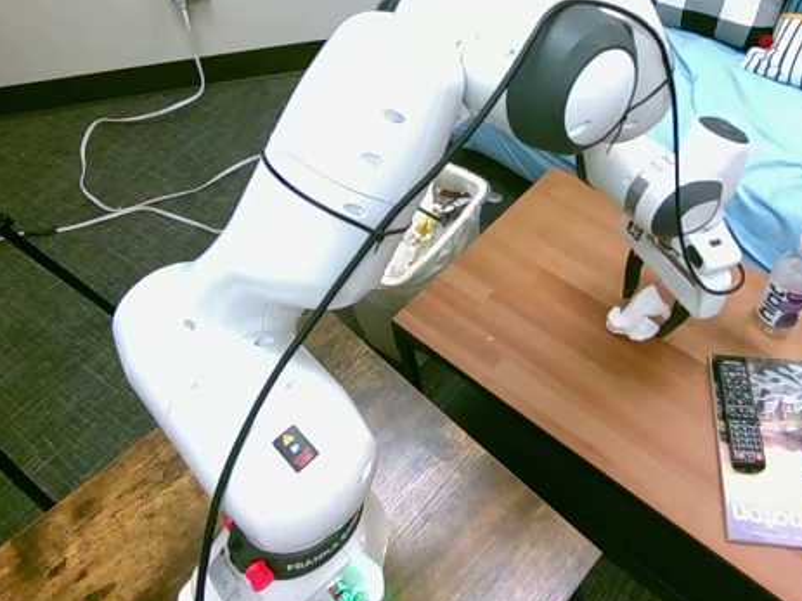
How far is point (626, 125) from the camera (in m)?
0.612
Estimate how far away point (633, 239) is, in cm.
101.6
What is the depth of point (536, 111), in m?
0.437
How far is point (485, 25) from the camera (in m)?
0.456
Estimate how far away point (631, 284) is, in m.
1.051
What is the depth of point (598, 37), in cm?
43.0
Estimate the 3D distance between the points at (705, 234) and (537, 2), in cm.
53.3
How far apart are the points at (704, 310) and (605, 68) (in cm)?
55.8
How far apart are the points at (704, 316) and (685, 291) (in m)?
0.042
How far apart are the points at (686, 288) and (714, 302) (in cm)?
4.3
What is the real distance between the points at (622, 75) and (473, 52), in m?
0.102
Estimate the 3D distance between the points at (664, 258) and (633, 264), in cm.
8.6
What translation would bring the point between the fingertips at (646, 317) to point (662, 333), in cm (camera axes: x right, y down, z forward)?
1.3, 1.5, -4.7
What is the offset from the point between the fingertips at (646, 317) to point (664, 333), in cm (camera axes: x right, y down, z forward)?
1.4, 1.5, -5.0
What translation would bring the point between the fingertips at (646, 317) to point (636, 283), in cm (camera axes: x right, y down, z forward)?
-1.6, -5.3, 0.3
